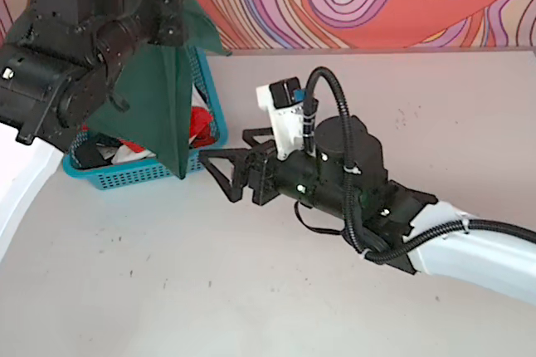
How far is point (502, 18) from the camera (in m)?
1.244
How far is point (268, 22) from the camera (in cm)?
124.2
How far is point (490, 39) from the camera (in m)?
1.291
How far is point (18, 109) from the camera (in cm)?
44.1
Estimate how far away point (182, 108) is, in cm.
113.5
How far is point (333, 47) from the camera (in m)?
1.289
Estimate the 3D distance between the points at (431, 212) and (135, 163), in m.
0.489
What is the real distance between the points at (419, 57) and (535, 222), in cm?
42.4
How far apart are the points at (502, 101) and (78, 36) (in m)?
0.944
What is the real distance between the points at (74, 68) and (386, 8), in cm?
88.1
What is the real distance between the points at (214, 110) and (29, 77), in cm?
58.1
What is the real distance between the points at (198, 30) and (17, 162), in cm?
30.8
